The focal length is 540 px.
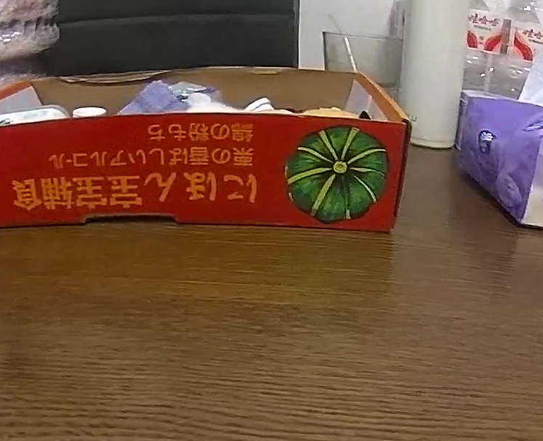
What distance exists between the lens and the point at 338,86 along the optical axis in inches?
19.79

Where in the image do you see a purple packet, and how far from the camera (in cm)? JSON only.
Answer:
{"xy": [164, 97], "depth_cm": 45.2}

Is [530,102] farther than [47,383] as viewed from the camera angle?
Yes

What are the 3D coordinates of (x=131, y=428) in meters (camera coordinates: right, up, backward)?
(-0.048, -0.069, -0.170)

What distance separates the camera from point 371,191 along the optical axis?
1.021 feet

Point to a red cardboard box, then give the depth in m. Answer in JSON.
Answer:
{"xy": [156, 184], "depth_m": 0.312}

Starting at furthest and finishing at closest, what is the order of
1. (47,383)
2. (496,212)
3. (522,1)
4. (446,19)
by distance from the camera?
(522,1) > (446,19) > (496,212) > (47,383)

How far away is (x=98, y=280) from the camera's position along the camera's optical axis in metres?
0.263

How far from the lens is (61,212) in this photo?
12.63 inches

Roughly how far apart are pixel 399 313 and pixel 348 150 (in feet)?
0.332

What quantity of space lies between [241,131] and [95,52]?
333 millimetres

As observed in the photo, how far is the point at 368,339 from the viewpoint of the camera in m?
0.224

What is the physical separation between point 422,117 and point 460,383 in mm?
379

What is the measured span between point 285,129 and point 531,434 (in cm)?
19.7

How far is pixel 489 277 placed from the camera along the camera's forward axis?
28.4 cm

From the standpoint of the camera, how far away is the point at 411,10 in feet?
1.642

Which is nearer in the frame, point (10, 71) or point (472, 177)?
point (472, 177)

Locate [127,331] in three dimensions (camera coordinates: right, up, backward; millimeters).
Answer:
(-62, -46, -223)

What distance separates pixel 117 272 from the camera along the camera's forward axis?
270 mm
